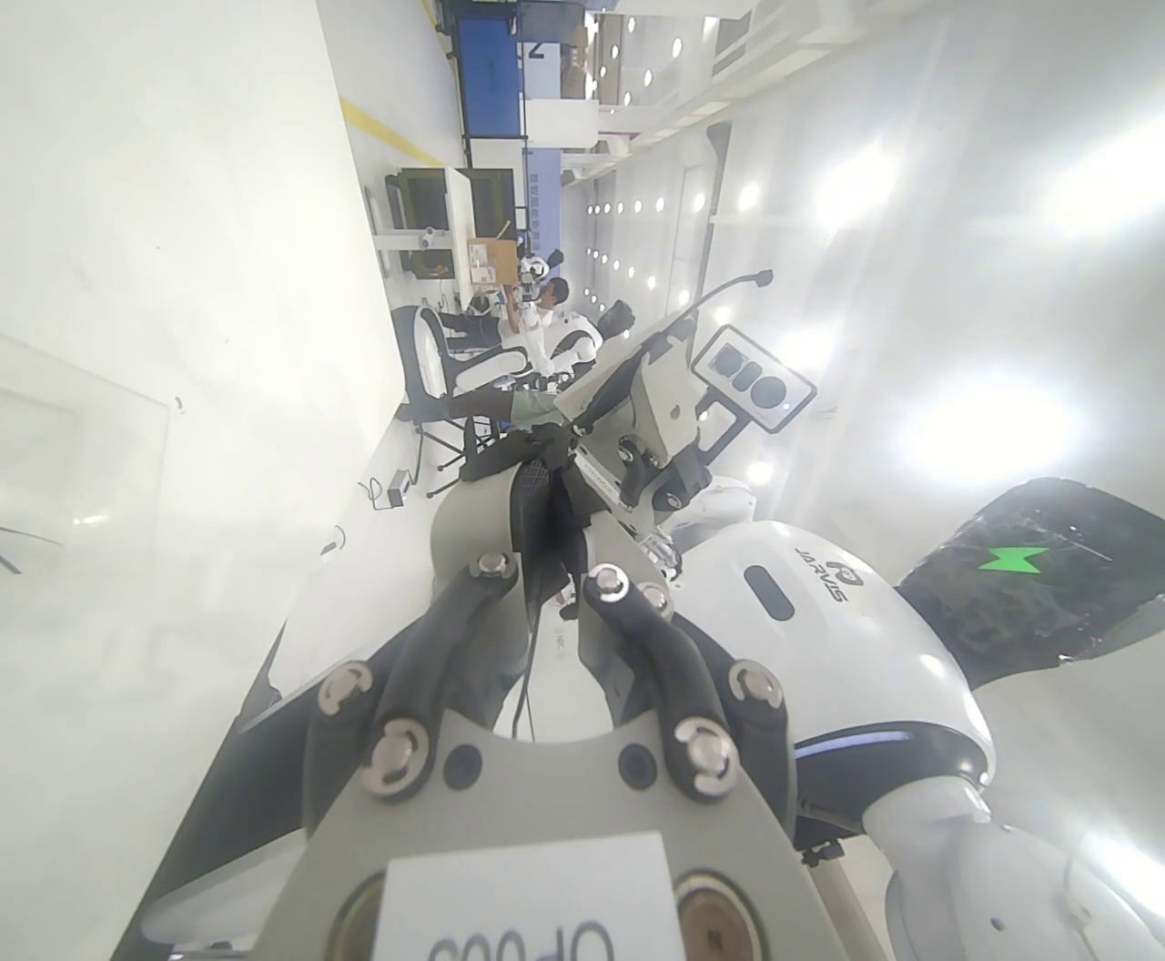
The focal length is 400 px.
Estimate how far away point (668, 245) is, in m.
6.212
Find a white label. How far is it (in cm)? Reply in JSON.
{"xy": [596, 899], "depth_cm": 4.8}
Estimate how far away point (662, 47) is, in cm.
510.3
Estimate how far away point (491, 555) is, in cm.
9.9
